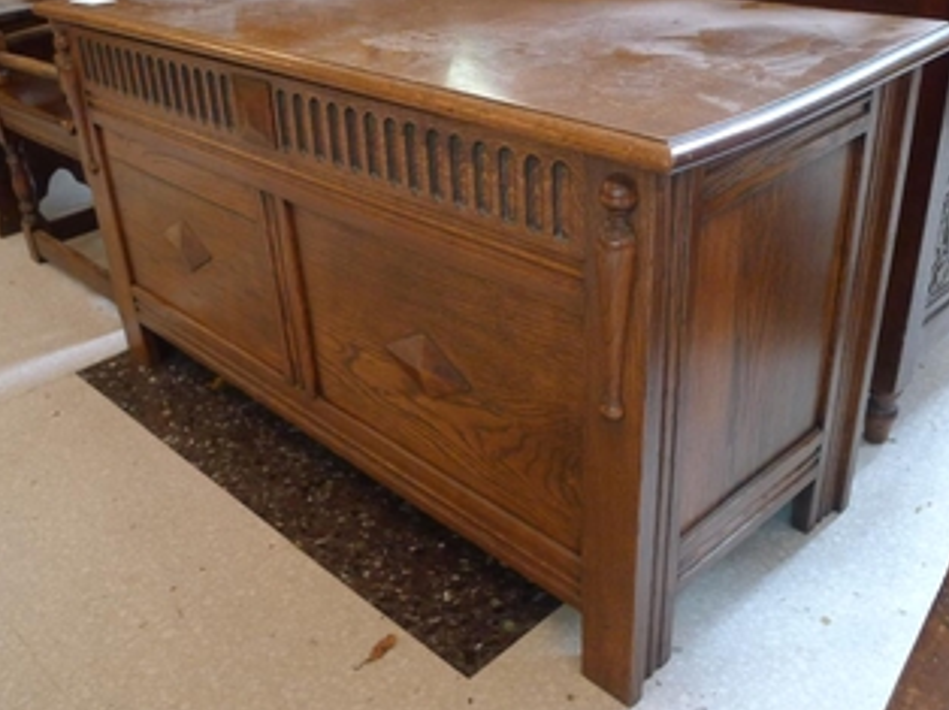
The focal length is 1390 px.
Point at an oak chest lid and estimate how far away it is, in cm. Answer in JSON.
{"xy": [527, 49], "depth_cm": 151.6}
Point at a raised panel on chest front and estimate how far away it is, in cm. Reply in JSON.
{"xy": [454, 361], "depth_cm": 158.0}
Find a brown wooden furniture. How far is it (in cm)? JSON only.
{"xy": [512, 249], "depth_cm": 142.5}
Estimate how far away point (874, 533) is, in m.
1.803
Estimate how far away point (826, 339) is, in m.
1.636
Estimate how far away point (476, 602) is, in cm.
172.8
